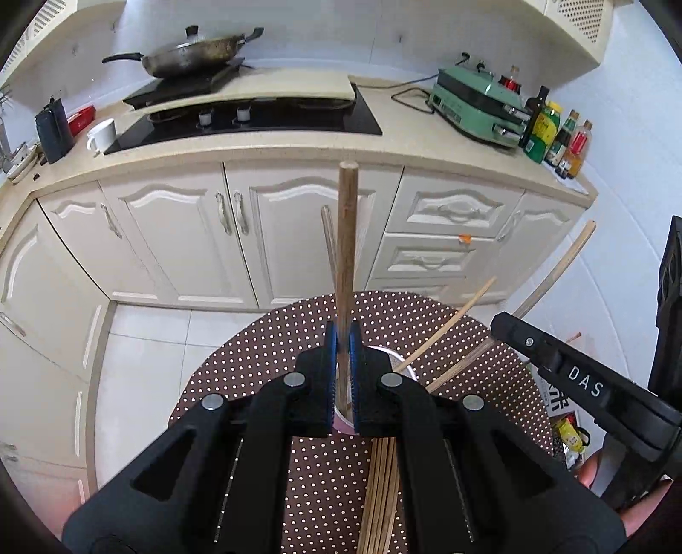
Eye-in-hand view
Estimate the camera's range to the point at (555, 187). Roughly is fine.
Depth: 61 cm.
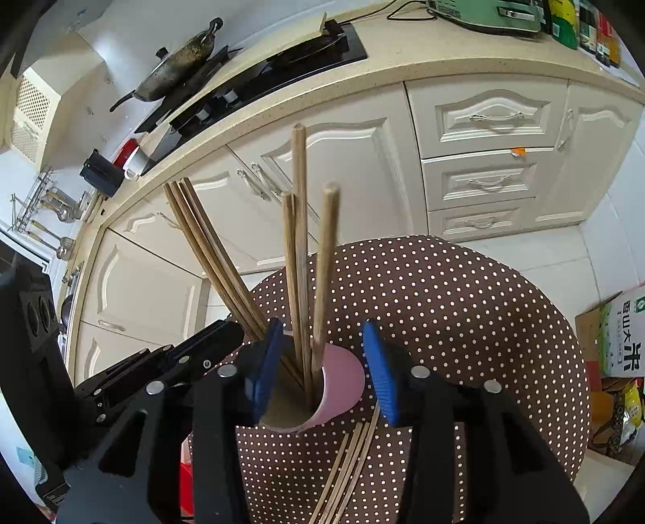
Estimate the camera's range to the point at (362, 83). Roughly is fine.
Depth: 35 cm.
